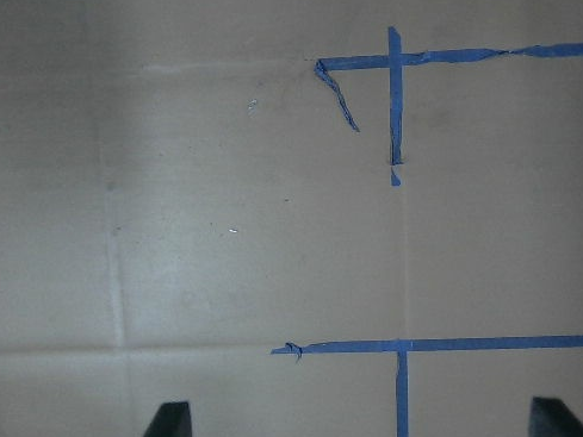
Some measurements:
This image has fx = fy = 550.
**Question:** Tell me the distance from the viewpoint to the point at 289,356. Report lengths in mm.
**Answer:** 489 millimeters.

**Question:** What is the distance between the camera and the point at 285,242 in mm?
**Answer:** 475 millimeters.

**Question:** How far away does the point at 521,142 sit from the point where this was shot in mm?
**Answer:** 443 millimeters.

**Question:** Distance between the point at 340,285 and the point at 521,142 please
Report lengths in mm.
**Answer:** 191 millimeters.

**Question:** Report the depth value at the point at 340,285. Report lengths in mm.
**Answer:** 475 millimeters.

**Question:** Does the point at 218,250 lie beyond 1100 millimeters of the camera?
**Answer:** No.

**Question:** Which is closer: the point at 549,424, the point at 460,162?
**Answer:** The point at 549,424.

